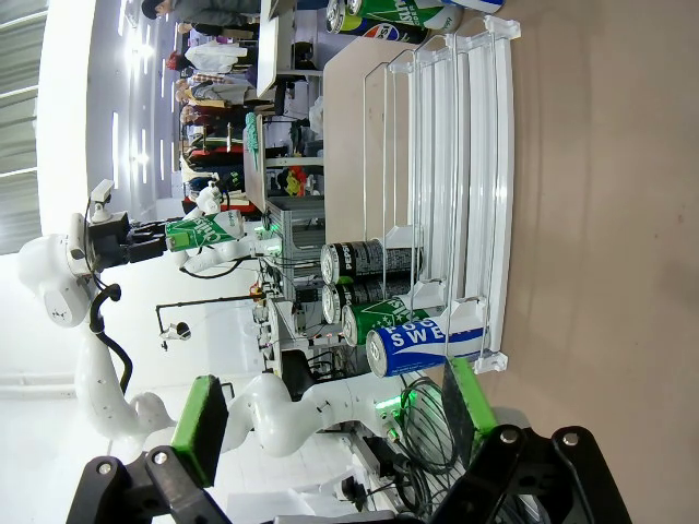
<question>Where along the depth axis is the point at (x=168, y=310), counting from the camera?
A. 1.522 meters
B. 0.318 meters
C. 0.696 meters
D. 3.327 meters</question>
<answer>D. 3.327 meters</answer>
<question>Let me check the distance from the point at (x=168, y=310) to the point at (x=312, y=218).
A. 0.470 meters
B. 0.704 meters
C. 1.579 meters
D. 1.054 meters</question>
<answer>C. 1.579 meters</answer>
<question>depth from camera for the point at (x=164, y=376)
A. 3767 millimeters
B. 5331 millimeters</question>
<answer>A. 3767 millimeters</answer>
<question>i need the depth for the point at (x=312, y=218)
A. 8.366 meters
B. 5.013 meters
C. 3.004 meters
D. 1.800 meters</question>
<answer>C. 3.004 meters</answer>
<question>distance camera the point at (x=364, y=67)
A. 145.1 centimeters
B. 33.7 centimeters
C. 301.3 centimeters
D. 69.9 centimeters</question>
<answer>D. 69.9 centimeters</answer>
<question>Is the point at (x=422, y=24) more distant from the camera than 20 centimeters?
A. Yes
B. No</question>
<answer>A. Yes</answer>
